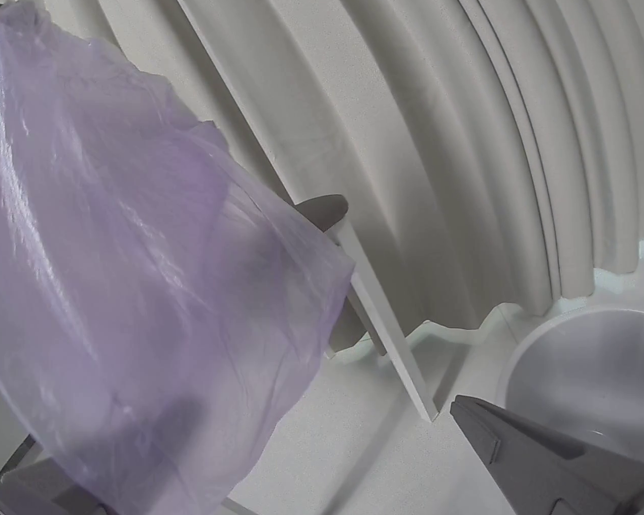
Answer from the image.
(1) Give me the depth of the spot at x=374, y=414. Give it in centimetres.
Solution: I'd estimate 50.0 centimetres.
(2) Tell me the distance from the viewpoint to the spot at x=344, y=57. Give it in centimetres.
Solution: The spot at x=344, y=57 sits about 39.2 centimetres away.
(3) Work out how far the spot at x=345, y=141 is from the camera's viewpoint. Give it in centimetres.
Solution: Roughly 50.3 centimetres.
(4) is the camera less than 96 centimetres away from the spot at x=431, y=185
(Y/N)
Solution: Y
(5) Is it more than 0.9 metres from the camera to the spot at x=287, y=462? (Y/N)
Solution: N
